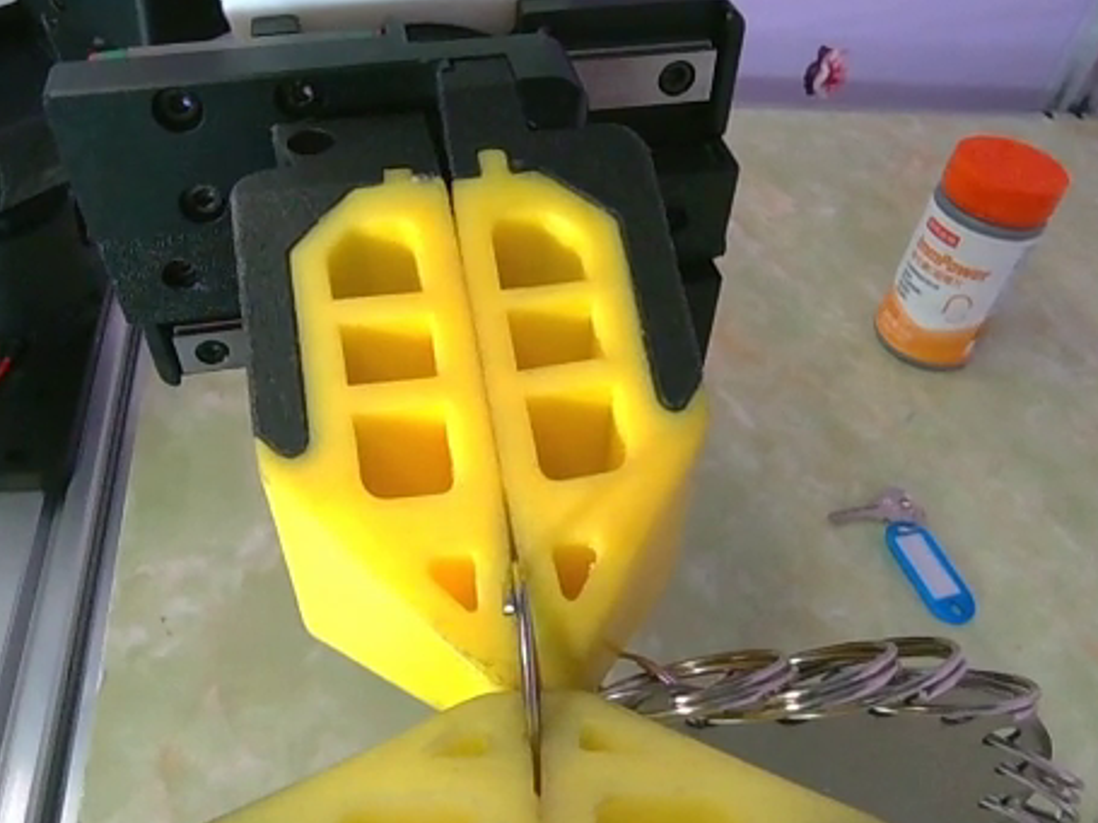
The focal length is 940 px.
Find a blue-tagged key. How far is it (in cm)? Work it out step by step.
Position in the image: (915, 551)
Endpoints: (897, 522), (964, 622)
Apparent size = √((964 - 897)² + (622 - 522)²) = 120 px
Actual size ≈ 4.7 cm
Distance = focal length × actual size / apparent size = 940 × 4.7 / 120 = 36.8 cm
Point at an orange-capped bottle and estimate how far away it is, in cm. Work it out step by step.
Position in the image: (1002, 189)
Endpoints: (913, 364), (1023, 144)
Apparent size = √((1023 - 913)² + (364 - 144)²) = 246 px
Actual size ≈ 11.6 cm
Distance = focal length × actual size / apparent size = 940 × 11.6 / 246 = 44.3 cm
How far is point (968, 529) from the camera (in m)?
0.408
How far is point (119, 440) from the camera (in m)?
0.396
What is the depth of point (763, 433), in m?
0.437
